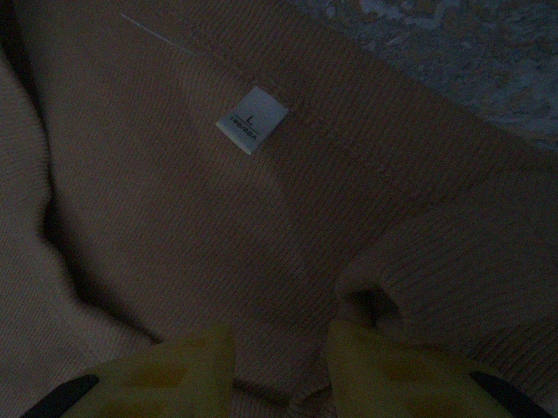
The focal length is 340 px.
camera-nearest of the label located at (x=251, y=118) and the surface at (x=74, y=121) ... label located at (x=251, y=118)
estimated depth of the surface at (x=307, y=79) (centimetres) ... 9
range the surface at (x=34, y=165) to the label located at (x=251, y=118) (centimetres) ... 9
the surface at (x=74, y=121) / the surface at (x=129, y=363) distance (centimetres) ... 9
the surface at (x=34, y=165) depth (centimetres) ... 13
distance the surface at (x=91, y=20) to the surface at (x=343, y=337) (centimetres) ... 13
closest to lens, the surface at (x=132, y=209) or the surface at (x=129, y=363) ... surface at (x=129, y=363)
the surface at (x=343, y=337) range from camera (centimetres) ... 8
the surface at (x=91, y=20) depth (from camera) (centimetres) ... 11
